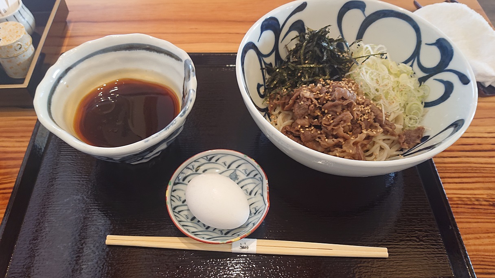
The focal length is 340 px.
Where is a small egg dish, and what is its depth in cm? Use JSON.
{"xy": [229, 170], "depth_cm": 30.7}
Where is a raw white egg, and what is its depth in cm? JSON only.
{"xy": [217, 201], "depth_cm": 26.5}
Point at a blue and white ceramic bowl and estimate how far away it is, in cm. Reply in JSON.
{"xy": [108, 69], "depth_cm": 31.9}
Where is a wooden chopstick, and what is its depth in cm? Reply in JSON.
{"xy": [260, 246], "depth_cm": 26.8}
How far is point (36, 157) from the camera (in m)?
0.31
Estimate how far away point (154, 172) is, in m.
0.31
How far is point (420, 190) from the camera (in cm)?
30.2
